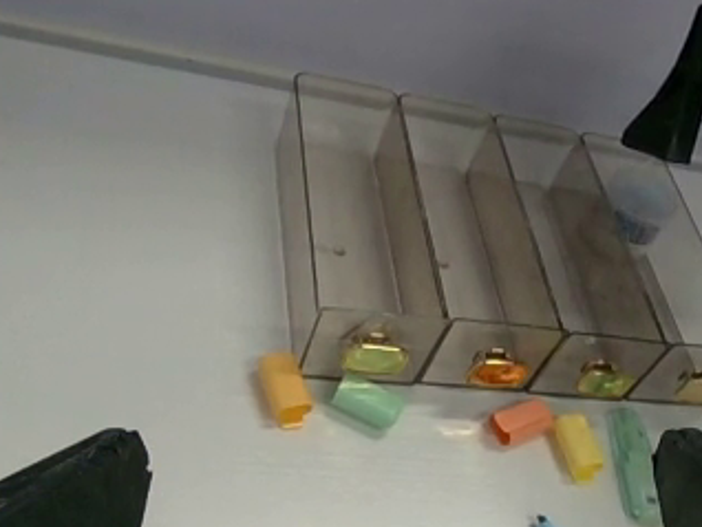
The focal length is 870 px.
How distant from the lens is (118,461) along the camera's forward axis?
0.458ft

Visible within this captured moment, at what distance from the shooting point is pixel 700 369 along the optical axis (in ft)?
1.858

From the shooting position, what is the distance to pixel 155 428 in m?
0.473

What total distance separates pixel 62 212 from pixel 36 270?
0.050 meters

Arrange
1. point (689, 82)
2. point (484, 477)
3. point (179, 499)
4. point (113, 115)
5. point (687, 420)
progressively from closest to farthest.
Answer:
point (179, 499), point (484, 477), point (689, 82), point (687, 420), point (113, 115)

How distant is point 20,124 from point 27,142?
17 mm

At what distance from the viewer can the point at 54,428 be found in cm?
45.7

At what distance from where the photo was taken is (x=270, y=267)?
58.0cm

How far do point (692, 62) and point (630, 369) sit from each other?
0.200m

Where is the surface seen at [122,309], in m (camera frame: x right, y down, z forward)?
(-0.133, 0.028, 0.522)

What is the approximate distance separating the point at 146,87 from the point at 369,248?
208mm

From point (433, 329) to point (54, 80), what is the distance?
335 mm

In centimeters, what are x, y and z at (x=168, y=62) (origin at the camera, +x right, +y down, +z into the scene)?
(-14.2, -15.6, 71.6)

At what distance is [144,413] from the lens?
477mm

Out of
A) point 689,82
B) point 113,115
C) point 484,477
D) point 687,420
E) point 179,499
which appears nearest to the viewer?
point 179,499

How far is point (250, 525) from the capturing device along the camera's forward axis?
44.8cm

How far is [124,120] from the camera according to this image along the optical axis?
63.8cm

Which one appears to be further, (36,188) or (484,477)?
(36,188)

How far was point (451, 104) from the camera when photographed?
684mm

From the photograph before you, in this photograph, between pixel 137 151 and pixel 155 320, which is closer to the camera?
pixel 155 320

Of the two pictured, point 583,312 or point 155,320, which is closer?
point 155,320

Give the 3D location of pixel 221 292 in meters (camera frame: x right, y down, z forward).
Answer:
(-0.080, 0.019, 0.553)

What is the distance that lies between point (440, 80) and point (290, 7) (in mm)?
147
